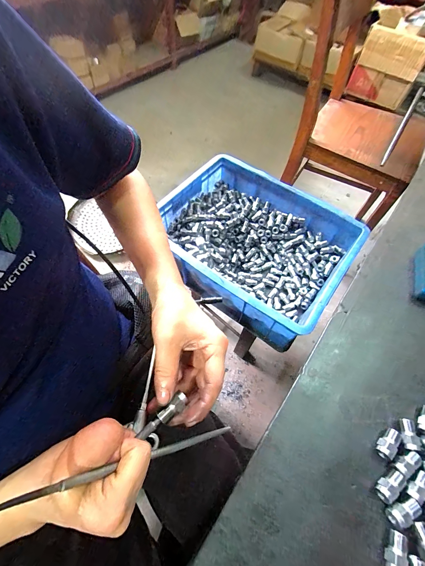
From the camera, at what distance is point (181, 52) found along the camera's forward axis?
84.37 inches

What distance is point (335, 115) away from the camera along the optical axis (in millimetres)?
901

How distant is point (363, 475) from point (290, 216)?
0.508 meters

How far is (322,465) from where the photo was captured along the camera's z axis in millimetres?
265

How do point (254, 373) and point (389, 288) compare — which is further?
point (254, 373)

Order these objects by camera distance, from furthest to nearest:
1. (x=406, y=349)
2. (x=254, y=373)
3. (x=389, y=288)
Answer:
(x=254, y=373)
(x=389, y=288)
(x=406, y=349)

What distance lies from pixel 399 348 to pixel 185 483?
32.3 cm

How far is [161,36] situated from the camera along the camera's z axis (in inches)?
77.79

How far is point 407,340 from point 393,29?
6.810 feet

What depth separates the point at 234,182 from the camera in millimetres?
671

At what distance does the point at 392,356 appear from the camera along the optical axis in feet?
1.075

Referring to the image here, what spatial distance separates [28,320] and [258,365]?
2.623 ft

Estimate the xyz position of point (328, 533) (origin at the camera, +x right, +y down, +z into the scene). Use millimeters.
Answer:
(106, 231, 235)

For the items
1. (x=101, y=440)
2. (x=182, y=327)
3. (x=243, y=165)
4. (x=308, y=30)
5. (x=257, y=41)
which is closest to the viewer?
(x=101, y=440)

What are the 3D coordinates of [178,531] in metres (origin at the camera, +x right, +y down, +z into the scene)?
(-0.040, 0.290, 0.299)

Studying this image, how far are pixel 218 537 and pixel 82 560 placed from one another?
0.490ft

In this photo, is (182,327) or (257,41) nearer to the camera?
(182,327)

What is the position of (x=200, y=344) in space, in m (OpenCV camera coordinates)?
(-0.011, 0.057, 0.239)

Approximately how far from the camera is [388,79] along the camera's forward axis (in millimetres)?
1623

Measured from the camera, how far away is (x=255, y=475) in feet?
0.844

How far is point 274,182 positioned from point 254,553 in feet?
2.037

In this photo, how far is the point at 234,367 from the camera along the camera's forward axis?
874 millimetres

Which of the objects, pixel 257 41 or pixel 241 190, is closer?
pixel 241 190
